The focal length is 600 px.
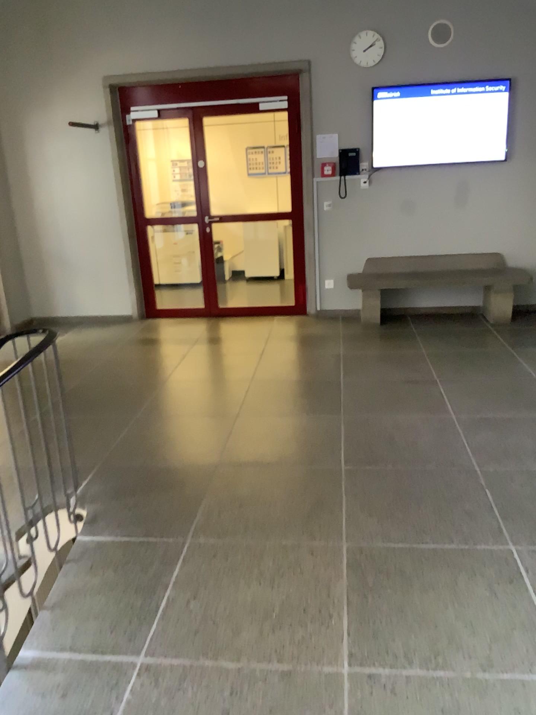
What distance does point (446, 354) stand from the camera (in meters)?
4.88

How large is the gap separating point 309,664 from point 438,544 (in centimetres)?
83

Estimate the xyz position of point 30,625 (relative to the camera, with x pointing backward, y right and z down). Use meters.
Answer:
(-2.19, -0.86, 1.01)

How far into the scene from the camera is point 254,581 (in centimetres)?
237

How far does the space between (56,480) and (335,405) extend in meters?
2.03

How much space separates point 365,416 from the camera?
3838mm

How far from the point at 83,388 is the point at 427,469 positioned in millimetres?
2698

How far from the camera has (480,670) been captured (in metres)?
1.90

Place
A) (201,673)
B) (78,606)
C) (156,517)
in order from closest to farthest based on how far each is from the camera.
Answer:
(201,673) < (78,606) < (156,517)

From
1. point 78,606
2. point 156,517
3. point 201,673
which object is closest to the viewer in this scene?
point 201,673

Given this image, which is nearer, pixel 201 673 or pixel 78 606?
pixel 201 673

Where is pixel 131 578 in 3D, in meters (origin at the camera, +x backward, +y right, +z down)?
(-2.41, -0.55, 0.92)

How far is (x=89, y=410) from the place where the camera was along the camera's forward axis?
4137mm

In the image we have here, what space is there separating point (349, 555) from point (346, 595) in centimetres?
23

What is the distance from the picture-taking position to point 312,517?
2775mm

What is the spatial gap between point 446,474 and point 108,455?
1886 millimetres

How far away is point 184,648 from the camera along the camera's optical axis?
6.74 feet

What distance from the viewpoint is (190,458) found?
11.2 feet

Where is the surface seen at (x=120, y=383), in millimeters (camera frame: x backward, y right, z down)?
(-4672, -1146, 258)

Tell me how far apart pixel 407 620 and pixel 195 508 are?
116 centimetres

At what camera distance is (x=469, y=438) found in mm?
3438
